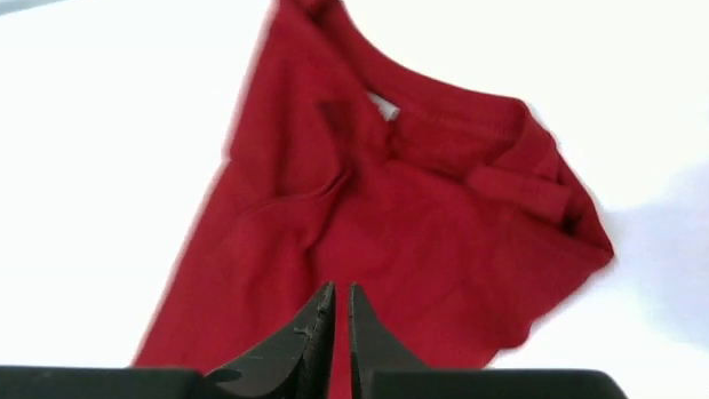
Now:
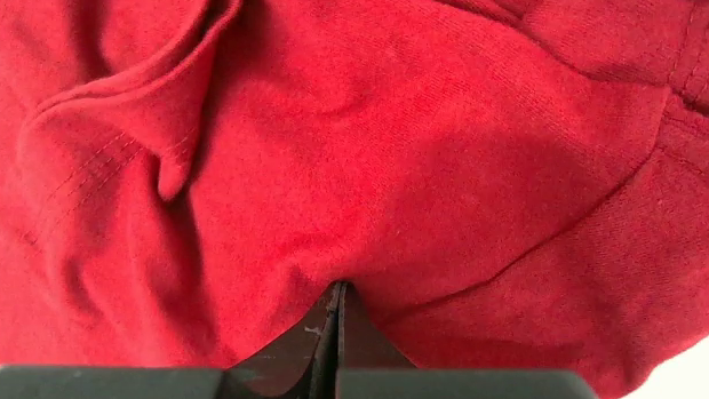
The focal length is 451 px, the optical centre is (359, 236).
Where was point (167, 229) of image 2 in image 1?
[307, 258]
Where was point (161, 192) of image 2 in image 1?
[304, 244]
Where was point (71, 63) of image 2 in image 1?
[274, 183]
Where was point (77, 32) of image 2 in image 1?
[278, 170]
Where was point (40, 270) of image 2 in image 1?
[235, 280]
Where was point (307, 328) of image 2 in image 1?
on the gripper
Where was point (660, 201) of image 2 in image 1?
[527, 246]
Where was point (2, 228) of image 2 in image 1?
[219, 258]
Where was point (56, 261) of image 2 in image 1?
[249, 273]
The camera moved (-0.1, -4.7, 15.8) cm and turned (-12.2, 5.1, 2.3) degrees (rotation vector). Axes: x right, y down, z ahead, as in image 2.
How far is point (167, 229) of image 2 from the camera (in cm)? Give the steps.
Match in image 1: (307, 258)
Lens distortion: small
Corrected for the turn = (307, 258) rotated by (12.2, -5.1, -2.3) degrees = (264, 164)
Shift in x = 264 - 167 = 97 px
Pixels from centre = 264 - 359 = -95 px
Depth = (focal length * move right - pixels from centre * move ahead) / shift = (451 * (-0.1) - (-95) * 15.8) / 97 = (-45.1 - (-1501)) / 97 = 1455.9 / 97 = 15.0 cm
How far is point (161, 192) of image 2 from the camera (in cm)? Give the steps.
Match in image 1: (304, 244)
Lens distortion: small
Corrected for the turn = (304, 244) rotated by (12.2, -5.1, -2.3) degrees = (260, 149)
Shift in x = 260 - 161 = 99 px
Pixels from centre = 260 - 359 = -99 px
Depth = (focal length * move right - pixels from centre * move ahead) / shift = (451 * (-0.1) - (-99) * 15.8) / 99 = (-45.1 - (-1564.2)) / 99 = 1519.1 / 99 = 15.3 cm
